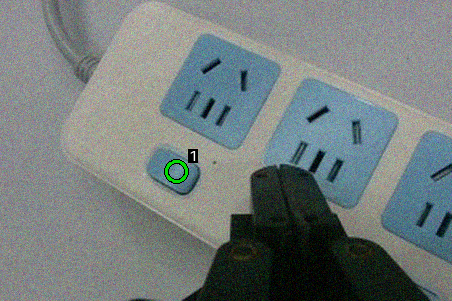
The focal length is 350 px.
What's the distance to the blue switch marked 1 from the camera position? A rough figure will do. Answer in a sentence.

Its depth is about 0.12m.

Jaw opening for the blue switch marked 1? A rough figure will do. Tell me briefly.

Maybe 0.01m.

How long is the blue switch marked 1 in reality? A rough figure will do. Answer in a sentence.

That's around 0.02m.

